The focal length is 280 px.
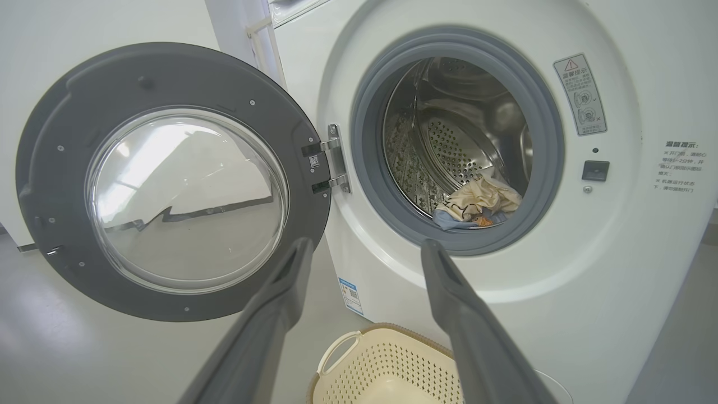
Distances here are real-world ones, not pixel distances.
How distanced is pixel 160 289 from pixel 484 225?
58.6 centimetres

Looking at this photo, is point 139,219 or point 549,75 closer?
point 549,75

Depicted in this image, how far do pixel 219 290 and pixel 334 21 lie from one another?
497mm

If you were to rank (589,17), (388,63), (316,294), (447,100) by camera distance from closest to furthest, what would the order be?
(589,17)
(388,63)
(447,100)
(316,294)

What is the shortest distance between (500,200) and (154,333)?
3.390 feet

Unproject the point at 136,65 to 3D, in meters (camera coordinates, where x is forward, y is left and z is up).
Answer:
(0.363, 0.302, 0.216)

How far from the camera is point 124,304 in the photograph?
0.449 meters

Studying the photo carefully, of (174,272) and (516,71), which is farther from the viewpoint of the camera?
(174,272)

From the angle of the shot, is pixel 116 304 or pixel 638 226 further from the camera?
pixel 116 304

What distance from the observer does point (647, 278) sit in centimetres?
28.1

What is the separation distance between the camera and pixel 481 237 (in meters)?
0.429

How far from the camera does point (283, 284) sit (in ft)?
0.277

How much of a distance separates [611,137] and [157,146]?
0.564 m

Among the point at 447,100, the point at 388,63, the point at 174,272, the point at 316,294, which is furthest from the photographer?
the point at 316,294

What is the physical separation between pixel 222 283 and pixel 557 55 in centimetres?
58.6

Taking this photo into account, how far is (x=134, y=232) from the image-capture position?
419mm

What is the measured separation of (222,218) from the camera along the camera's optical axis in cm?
46.4

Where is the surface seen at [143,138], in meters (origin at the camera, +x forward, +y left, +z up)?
(0.388, 0.308, 0.123)

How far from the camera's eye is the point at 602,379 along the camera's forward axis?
0.365 metres

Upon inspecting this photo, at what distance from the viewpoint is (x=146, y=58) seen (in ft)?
1.198

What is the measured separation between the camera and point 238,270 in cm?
51.4

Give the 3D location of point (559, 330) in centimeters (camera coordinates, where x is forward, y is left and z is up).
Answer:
(37.8, -28.5, -15.0)

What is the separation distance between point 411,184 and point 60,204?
0.688 metres
